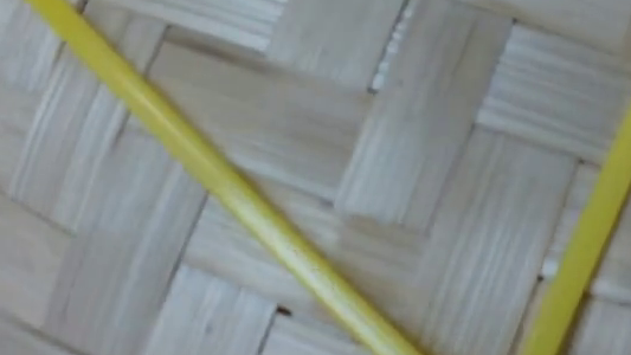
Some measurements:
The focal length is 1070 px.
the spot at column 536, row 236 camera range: 13.1 centimeters
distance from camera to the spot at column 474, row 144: 13.6 centimeters
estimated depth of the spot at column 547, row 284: 12.8 centimeters
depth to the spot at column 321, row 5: 14.5 centimeters
